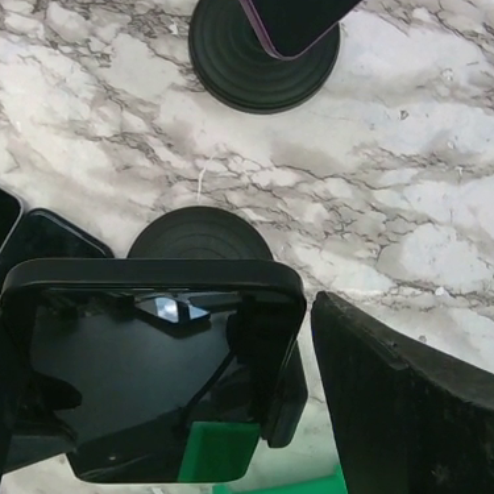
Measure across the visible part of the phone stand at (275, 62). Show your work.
Physical size ≈ 10.7 cm
Endpoints: (190, 25), (322, 83)
Size in pixels = √((322 - 190)² + (83 - 25)²) = 144 px
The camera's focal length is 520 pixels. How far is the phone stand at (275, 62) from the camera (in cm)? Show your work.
Depth = focal length × physical size / size in pixels = 520 × 10.7 / 144 = 38.6 cm
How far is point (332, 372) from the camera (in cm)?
12.7
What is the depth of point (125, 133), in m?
0.39
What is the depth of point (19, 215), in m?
0.38
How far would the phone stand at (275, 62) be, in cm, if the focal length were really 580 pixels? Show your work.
Depth = focal length × physical size / size in pixels = 580 × 10.7 / 144 = 43.1 cm
